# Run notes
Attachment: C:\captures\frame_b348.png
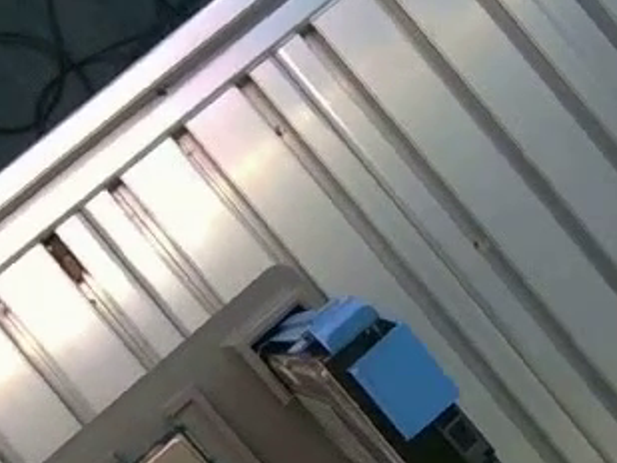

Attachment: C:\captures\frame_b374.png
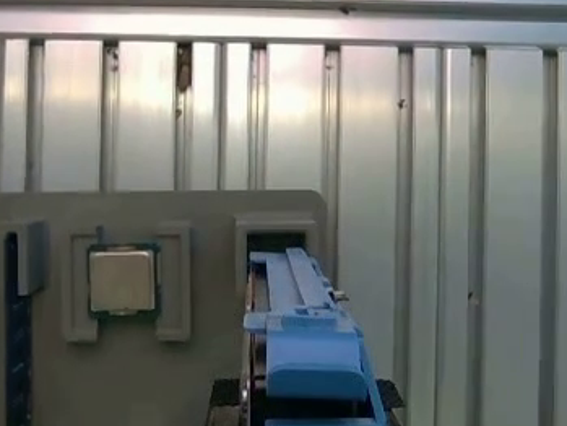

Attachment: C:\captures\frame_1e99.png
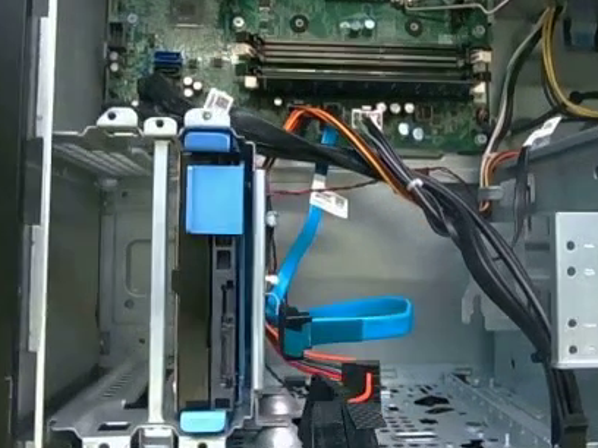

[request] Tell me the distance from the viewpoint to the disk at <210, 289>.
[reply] Estimated at 225 millimetres.
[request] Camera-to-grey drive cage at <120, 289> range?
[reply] 369 millimetres, roughly.
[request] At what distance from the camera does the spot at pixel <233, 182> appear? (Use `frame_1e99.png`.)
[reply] Maybe 223 millimetres.
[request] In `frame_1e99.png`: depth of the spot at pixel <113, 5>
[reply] Approximately 362 millimetres.
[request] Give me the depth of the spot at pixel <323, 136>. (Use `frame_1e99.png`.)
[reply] Roughly 331 millimetres from the viewpoint.
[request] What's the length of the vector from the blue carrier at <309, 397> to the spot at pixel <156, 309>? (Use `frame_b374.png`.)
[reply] Straight line: 215 millimetres.
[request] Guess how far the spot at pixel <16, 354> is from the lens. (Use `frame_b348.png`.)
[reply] Roughly 354 millimetres.
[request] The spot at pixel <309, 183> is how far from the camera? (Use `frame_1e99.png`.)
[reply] The camera is 334 millimetres from the spot at pixel <309, 183>.
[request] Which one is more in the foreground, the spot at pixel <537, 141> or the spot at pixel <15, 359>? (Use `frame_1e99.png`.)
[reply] The spot at pixel <15, 359> is closer.
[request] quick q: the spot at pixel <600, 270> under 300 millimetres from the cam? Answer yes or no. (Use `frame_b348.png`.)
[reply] no
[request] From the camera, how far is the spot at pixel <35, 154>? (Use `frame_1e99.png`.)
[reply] It's roughly 206 millimetres from the lens.
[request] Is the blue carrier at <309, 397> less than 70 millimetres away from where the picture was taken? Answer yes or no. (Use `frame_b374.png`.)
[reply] no
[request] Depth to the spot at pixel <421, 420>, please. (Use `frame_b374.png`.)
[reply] The camera is 359 millimetres from the spot at pixel <421, 420>.
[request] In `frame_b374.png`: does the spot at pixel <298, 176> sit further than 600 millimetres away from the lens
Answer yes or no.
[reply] no
